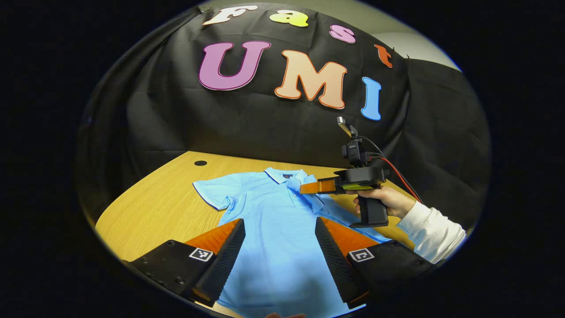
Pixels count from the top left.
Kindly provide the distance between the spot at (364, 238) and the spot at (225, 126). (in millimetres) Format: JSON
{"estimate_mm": 616}
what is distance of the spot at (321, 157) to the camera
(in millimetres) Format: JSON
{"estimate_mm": 660}
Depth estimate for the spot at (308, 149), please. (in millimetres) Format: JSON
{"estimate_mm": 635}
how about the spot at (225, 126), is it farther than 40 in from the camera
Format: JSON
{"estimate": false}
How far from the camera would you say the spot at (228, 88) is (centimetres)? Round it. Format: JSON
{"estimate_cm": 49}
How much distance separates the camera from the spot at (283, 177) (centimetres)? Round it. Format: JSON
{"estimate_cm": 48}
